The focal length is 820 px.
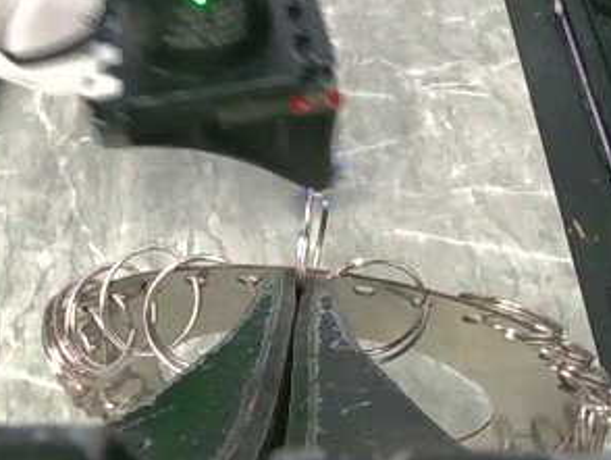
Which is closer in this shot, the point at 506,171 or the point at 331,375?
the point at 331,375

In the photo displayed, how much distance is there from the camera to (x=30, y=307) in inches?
18.41

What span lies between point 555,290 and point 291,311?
0.294 metres

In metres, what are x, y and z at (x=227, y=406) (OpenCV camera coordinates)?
(-0.008, 0.019, 0.088)

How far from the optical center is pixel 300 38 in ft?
1.067

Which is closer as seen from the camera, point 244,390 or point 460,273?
point 244,390

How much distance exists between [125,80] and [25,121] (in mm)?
271

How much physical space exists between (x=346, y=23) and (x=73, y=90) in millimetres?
255

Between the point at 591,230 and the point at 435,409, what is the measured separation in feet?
0.405

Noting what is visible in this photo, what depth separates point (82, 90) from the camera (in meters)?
0.313

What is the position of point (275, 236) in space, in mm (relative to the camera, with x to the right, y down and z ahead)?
(-16, 3, 452)

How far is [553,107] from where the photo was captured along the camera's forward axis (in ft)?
1.498

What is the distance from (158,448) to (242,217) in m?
0.390

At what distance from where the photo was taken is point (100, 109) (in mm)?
307

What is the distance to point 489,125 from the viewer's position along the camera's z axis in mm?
455

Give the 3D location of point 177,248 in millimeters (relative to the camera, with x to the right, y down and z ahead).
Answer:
(-72, 10, 464)

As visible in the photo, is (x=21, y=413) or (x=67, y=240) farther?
(x=67, y=240)

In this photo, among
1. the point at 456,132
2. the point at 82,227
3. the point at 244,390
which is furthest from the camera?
the point at 82,227

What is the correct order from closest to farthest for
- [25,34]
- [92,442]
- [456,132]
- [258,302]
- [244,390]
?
[92,442]
[244,390]
[258,302]
[25,34]
[456,132]

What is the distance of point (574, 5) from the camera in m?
0.480

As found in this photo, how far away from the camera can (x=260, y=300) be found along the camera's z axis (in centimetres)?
13.0

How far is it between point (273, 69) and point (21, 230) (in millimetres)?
254

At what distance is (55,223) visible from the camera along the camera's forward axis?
1.630 ft
